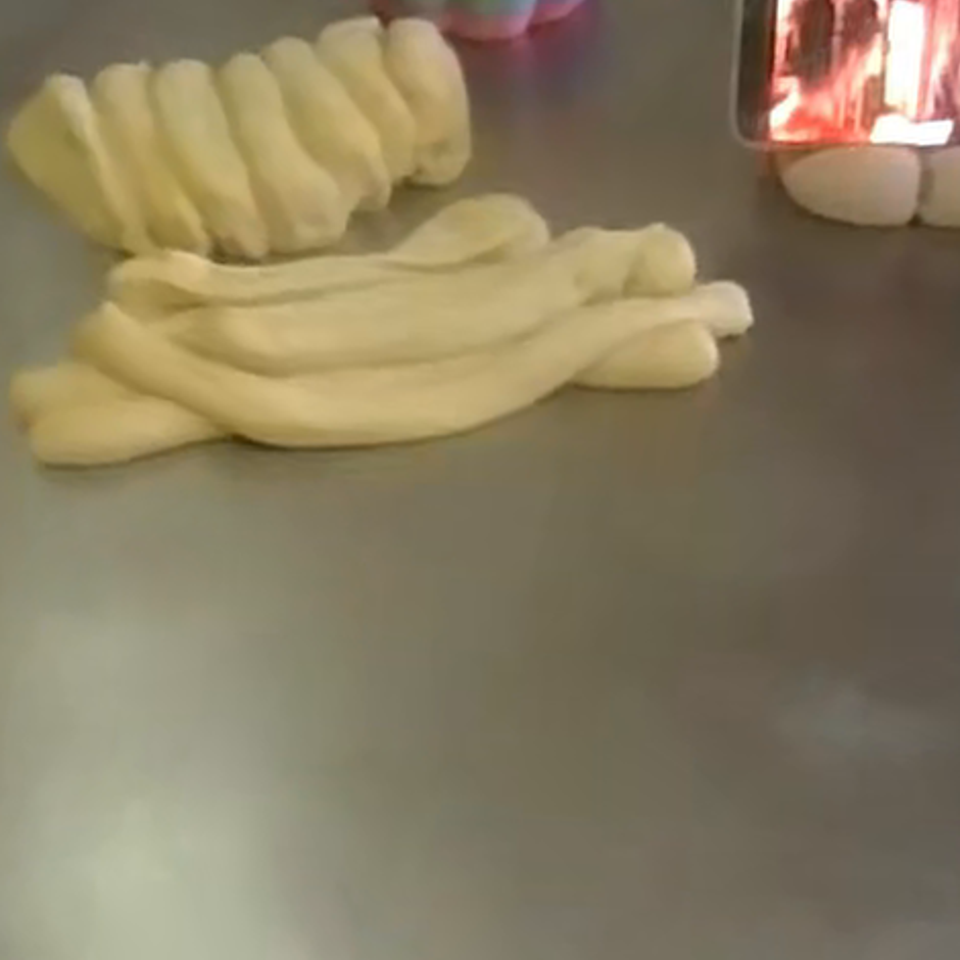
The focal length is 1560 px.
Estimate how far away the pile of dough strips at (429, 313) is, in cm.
59.8
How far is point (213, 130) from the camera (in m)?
0.67
